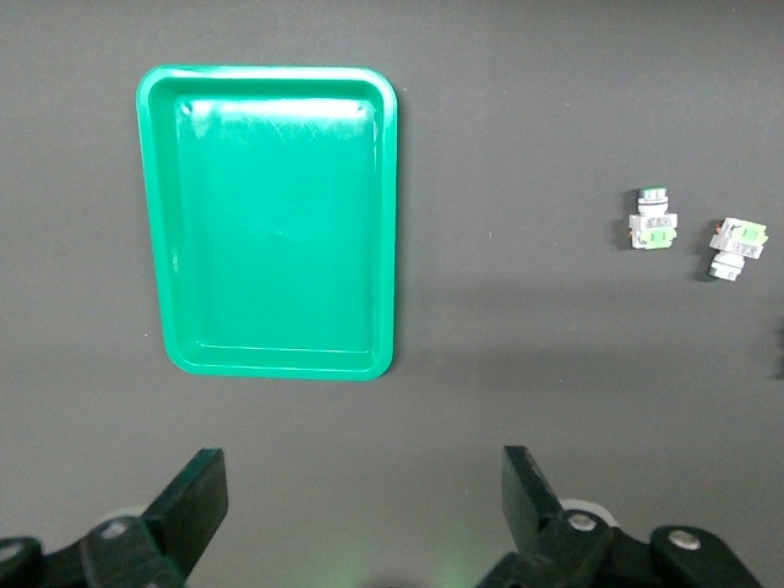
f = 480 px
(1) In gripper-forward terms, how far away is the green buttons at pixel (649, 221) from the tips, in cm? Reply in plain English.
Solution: Moving straight along its axis, the tool tip reaches the level of the green buttons at pixel (649, 221) after 32.9 centimeters.
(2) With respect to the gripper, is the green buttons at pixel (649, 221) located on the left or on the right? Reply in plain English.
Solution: Aligning the TCP with the green buttons at pixel (649, 221) requires a shift to the right.
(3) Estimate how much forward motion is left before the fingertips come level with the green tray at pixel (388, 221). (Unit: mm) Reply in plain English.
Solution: The approach-axis offset between the TCP and the green tray at pixel (388, 221) is 341 millimeters.
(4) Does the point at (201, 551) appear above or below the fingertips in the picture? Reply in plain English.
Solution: The point at (201, 551) appears below the fingertips in the picture.
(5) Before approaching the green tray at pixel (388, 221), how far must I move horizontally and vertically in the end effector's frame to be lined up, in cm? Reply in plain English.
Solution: The alignment correction needed for the green tray at pixel (388, 221) in gripper coordinates is 0.3 centimeters right and 11.4 centimeters up.
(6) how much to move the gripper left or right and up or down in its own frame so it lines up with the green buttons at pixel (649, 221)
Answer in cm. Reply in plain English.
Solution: The alignment correction needed for the green buttons at pixel (649, 221) in the gripper's frame is 26.9 centimeters right and 11.4 centimeters up.
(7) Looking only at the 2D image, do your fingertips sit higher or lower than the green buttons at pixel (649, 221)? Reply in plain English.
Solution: In the 2D image, the fingertips appear lower than the green buttons at pixel (649, 221).
